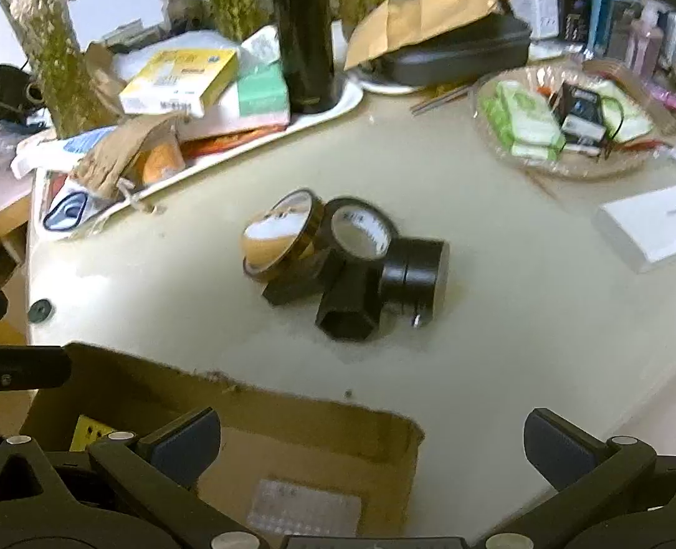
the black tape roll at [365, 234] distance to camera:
38.0 centimeters
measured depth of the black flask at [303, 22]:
47.4 centimeters
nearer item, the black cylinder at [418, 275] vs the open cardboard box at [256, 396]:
The open cardboard box
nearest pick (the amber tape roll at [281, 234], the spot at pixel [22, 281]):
The amber tape roll at [281, 234]
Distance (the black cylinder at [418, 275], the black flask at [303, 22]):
34.2 centimeters
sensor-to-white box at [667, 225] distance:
35.9 centimeters
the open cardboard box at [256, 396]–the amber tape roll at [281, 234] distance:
15.3 centimeters
